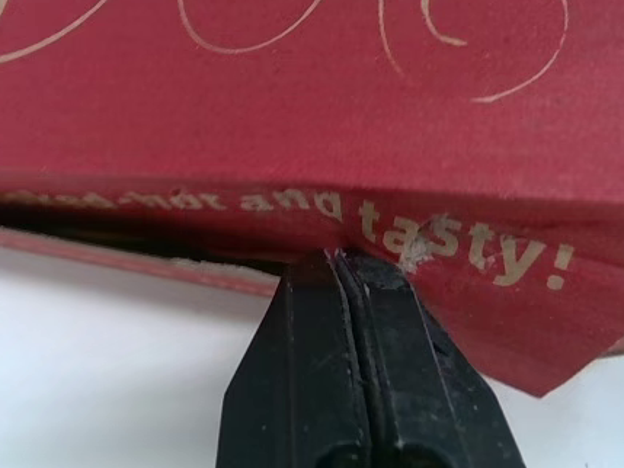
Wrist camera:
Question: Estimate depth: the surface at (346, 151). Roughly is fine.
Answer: Around 8 centimeters.

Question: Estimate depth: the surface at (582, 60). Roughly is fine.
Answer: Around 8 centimeters.

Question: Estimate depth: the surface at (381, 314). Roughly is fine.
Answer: Around 8 centimeters.

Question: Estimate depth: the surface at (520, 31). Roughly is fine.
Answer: Around 8 centimeters.

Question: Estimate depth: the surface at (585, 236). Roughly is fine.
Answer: Around 8 centimeters.

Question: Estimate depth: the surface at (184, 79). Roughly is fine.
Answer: Around 10 centimeters.

